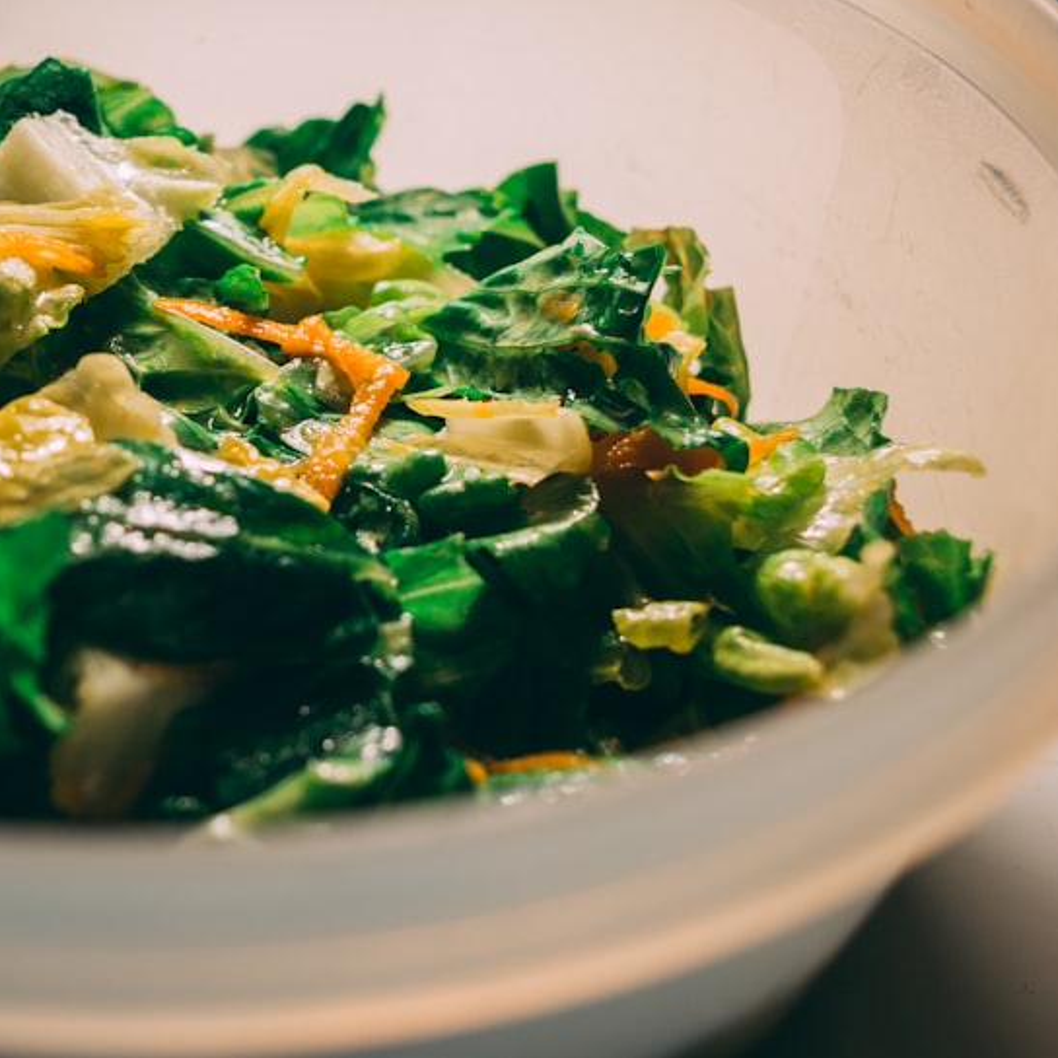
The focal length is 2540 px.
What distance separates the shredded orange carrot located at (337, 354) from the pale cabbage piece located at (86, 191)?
The pale cabbage piece located at (86, 191) lies at a distance from the shredded orange carrot located at (337, 354) of about 0.038 m.
